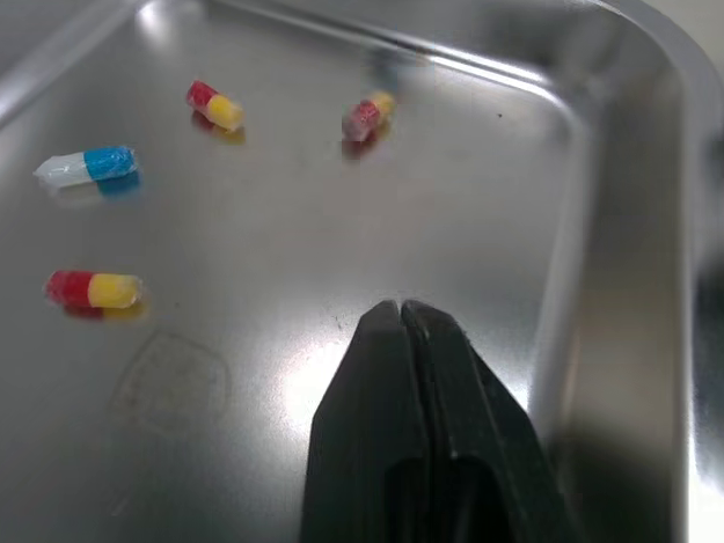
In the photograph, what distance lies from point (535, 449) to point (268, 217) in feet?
0.279

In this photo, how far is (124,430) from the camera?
0.296 feet

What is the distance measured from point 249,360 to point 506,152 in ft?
0.312

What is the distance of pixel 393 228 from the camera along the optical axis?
0.394ft

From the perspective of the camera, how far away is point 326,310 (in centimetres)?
10.6

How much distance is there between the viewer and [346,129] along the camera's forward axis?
13.7 centimetres

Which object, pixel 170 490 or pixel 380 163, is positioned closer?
pixel 170 490

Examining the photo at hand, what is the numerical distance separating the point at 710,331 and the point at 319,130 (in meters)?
0.109

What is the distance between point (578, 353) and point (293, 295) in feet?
0.212

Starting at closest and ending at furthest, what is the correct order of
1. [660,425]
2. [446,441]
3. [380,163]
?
[446,441]
[660,425]
[380,163]

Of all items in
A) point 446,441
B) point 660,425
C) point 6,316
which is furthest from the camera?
point 6,316

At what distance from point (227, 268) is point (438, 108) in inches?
3.32

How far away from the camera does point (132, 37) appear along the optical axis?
6.15 inches

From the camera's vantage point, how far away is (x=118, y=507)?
83 millimetres

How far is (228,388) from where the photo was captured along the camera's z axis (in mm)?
96

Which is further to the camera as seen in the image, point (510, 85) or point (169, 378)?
point (510, 85)

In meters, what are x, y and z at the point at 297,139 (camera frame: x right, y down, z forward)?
(-0.019, -0.039, 0.135)

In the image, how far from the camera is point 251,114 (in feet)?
0.459

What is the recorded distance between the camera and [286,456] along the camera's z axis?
90mm

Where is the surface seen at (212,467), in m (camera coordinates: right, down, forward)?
(-0.029, 0.038, 0.088)

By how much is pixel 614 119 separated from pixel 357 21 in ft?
0.304

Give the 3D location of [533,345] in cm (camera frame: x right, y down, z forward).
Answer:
(3.9, 1.7, 10.3)

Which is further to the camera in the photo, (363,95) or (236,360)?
(363,95)
